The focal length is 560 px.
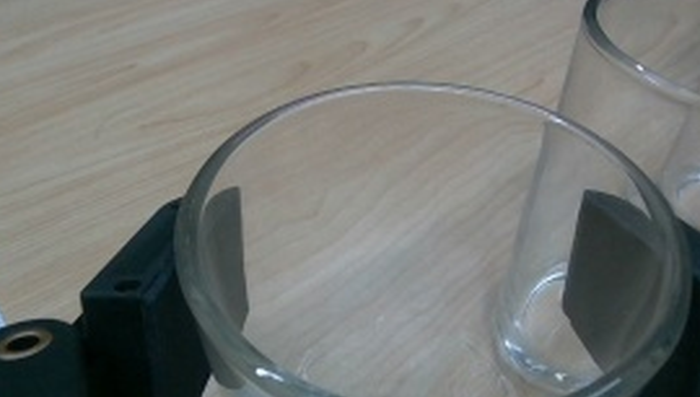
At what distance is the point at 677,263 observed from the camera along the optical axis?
0.07 m

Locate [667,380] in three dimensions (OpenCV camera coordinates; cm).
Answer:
(4.5, 2.6, 7.8)

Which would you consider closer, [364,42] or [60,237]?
[60,237]

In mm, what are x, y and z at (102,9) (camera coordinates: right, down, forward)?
(-157, -120, 359)

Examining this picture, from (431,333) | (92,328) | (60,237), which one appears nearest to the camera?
(92,328)

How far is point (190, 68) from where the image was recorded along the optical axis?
30.7 cm

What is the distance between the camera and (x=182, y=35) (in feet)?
1.10

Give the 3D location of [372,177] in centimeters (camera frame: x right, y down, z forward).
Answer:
(0.5, -0.4, 11.8)

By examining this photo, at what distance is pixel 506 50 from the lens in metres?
0.33

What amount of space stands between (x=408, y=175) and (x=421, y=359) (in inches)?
2.25

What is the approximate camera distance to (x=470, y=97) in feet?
0.34

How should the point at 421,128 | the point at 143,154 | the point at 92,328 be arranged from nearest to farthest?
1. the point at 92,328
2. the point at 421,128
3. the point at 143,154

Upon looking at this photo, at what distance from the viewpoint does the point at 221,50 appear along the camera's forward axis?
0.32 m

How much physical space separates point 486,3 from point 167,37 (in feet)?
0.67

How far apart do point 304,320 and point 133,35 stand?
0.26 meters

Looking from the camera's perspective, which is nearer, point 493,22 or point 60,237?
point 60,237

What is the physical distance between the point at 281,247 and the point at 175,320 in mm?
38

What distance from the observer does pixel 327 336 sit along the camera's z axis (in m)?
0.14

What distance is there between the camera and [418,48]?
325mm

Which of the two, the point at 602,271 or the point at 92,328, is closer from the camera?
the point at 92,328

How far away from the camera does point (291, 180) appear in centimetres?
10.5

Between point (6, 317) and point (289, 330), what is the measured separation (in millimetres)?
118

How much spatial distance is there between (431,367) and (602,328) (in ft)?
0.22
